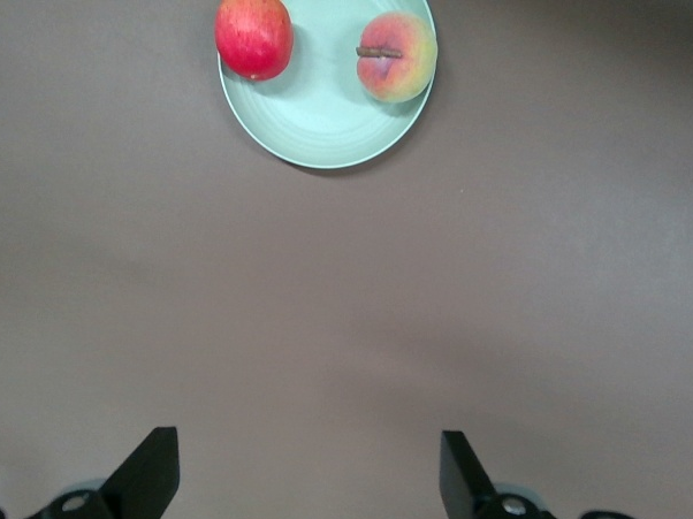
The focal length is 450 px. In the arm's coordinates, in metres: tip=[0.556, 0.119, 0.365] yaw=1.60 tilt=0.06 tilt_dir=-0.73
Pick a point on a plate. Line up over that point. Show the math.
Plate: at (312, 115)
Spot straight below the gripper: (343, 279)
Error right in the image ≈ -0.033 m
Error up in the image ≈ 0.183 m
Image right, in the arm's axes = (cos(yaw), sin(yaw)) = (cos(1.60), sin(1.60)) = (-0.029, 1.000)
Image up, in the arm's axes = (-sin(yaw), cos(yaw)) = (-1.000, -0.029)
Move = error right · image right + error up · image up = -0.033 · (-0.029, 1.000) + 0.183 · (-1.000, -0.029) = (-0.182, -0.038) m
Goal = tip + move = (0.556, 0.119) + (-0.182, -0.038) = (0.374, 0.081) m
Length of the move = √((-0.182)² + (-0.038)²) = 0.186 m
Lined up before moving (within 0.02 m)? 0.186 ≥ 0.02, so no
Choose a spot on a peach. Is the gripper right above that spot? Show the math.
Peach: at (397, 51)
Spot straight below the gripper: (343, 279)
Error right in the image ≈ 0.056 m
Error up in the image ≈ 0.229 m
Image right, in the arm's axes = (cos(yaw), sin(yaw)) = (cos(1.60), sin(1.60)) = (-0.029, 1.000)
Image up, in the arm's axes = (-sin(yaw), cos(yaw)) = (-1.000, -0.029)
Move = error right · image right + error up · image up = 0.056 · (-0.029, 1.000) + 0.229 · (-1.000, -0.029) = (-0.231, 0.049) m
Goal = tip + move = (0.556, 0.119) + (-0.231, 0.049) = (0.325, 0.168) m
Length of the move = √((-0.231)² + 0.049²) = 0.236 m
Lined up (within 0.02 m)? 0.236 ≥ 0.02, so no
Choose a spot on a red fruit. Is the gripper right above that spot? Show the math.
Red fruit: at (253, 31)
Spot straight below the gripper: (343, 279)
Error right in the image ≈ -0.078 m
Error up in the image ≈ 0.243 m
Image right, in the arm's axes = (cos(yaw), sin(yaw)) = (cos(1.60), sin(1.60)) = (-0.029, 1.000)
Image up, in the arm's axes = (-sin(yaw), cos(yaw)) = (-1.000, -0.029)
Move = error right · image right + error up · image up = -0.078 · (-0.029, 1.000) + 0.243 · (-1.000, -0.029) = (-0.241, -0.085) m
Goal = tip + move = (0.556, 0.119) + (-0.241, -0.085) = (0.315, 0.034) m
Length of the move = √((-0.241)² + (-0.085)²) = 0.256 m
Lined up (within 0.02 m)? 0.256 ≥ 0.02, so no
